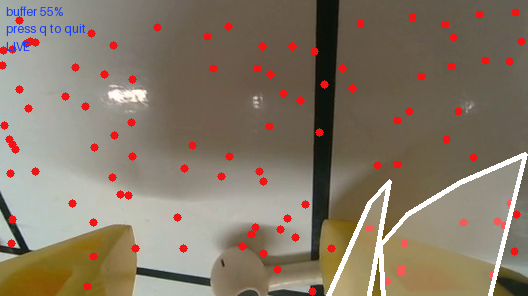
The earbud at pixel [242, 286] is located 1.4cm from the end effector's fingertips.
